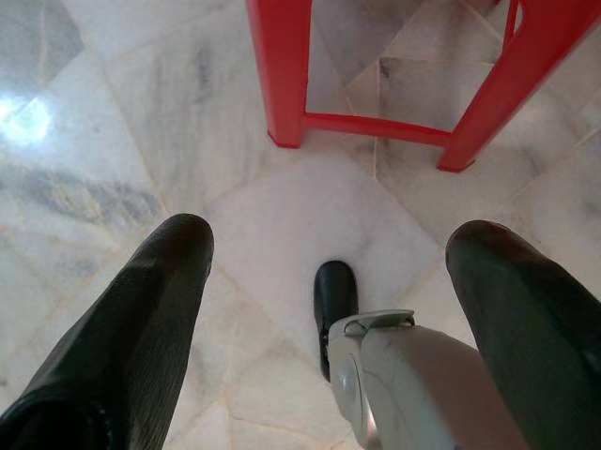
**Which is nearest the camera out of the spot at x=362, y=338 and the spot at x=61, y=295?**
the spot at x=362, y=338

**Give me the depth of the spot at x=258, y=273. (Unit: metres)**
about 0.636 m

**distance from camera to the spot at x=511, y=138? (Unit: metres)**
about 0.624 m

**Estimate depth: the spot at x=260, y=312. (Unit: metres)**
about 0.633 m

**depth from camera for the spot at x=195, y=157
(Unit: metres)**
about 0.654 m

**i need the depth for the spot at x=190, y=162
(Unit: metres)**
about 0.654 m

